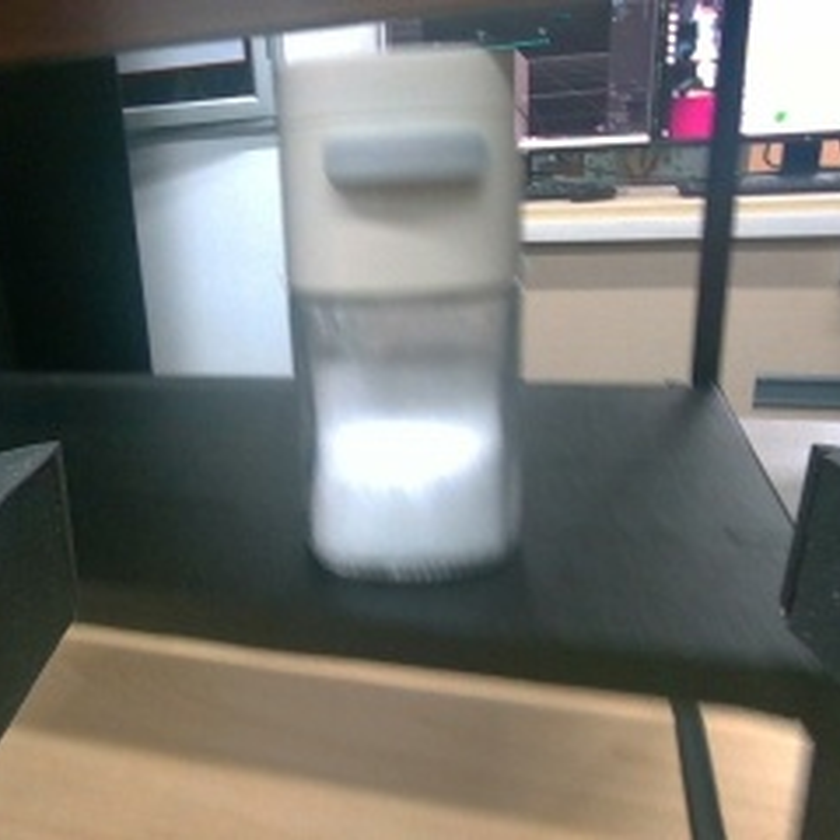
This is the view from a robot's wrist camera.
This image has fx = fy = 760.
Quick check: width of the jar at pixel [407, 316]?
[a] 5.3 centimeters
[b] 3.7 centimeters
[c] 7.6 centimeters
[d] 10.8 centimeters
[a] 5.3 centimeters
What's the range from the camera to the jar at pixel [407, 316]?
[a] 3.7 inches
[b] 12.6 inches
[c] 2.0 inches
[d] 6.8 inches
[d] 6.8 inches
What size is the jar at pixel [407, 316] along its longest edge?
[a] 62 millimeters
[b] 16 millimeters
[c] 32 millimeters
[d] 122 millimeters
[d] 122 millimeters
